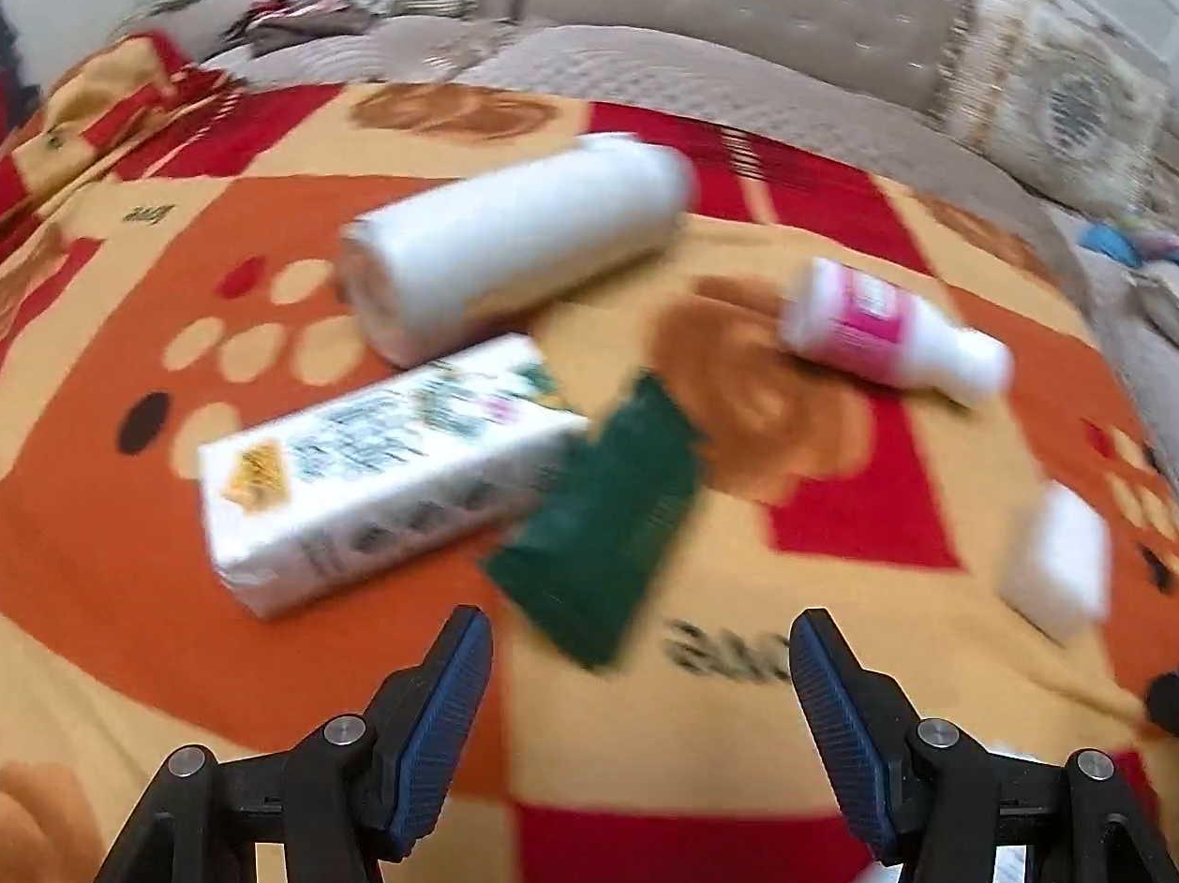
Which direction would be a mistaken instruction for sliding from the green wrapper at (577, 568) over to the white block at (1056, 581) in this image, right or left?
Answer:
left
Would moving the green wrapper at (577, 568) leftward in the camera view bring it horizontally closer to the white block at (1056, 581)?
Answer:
no
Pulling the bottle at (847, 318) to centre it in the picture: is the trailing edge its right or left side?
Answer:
right
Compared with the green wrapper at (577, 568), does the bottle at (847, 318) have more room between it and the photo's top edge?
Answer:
no
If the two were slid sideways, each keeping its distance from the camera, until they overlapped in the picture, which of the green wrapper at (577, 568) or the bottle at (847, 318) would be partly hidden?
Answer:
the bottle
